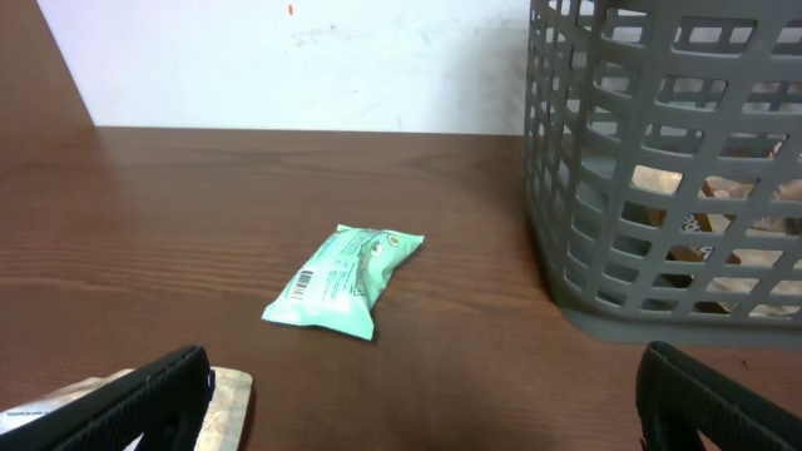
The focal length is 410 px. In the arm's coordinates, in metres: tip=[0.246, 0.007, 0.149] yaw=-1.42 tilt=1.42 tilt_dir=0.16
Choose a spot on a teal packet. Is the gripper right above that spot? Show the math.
Teal packet: pixel (330, 295)
Where the gripper would land: below the picture
Offset right in the picture ≈ -0.054 m
Offset up in the picture ≈ 0.153 m
Picture right, in the arm's axes = (cos(yaw), sin(yaw)) = (cos(-1.42), sin(-1.42)) = (0.150, -0.989)
Picture up, in the arm's axes = (-sin(yaw), cos(yaw)) = (0.989, 0.150)
Move = offset right · picture right + offset up · picture up = -0.054 · (0.150, -0.989) + 0.153 · (0.989, 0.150) = (0.143, 0.076) m
New position = tip + move = (0.246, 0.007) + (0.143, 0.076) = (0.389, 0.083) m
Length of the move = √(0.143² + 0.076²) = 0.162 m
Lined up (within 0.02 m)? 0.162 ≥ 0.02, so no
